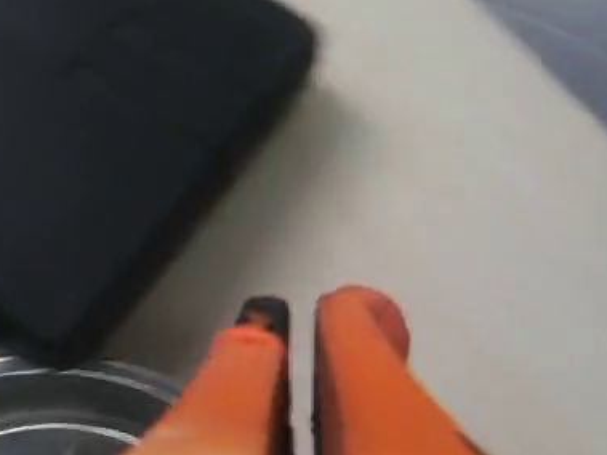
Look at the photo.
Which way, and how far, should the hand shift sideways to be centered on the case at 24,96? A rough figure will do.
left 12 cm

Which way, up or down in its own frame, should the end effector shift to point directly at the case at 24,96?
down

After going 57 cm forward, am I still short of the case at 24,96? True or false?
false

